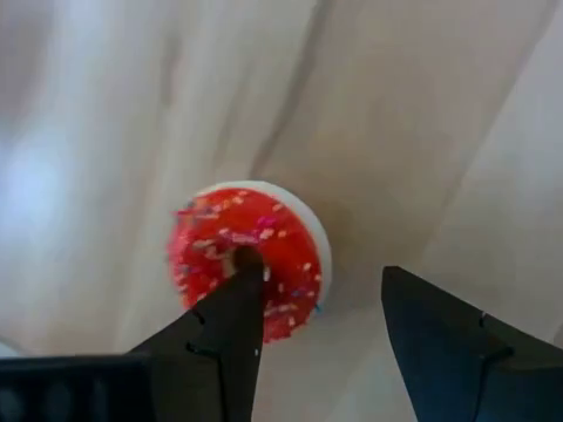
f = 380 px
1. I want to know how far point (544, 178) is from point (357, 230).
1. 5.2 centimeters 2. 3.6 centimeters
1
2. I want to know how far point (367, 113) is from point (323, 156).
1.8 centimeters.
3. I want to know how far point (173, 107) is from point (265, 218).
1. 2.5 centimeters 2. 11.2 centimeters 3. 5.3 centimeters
3
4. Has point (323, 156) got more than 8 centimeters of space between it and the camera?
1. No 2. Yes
2
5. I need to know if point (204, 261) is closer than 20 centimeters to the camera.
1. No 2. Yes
2
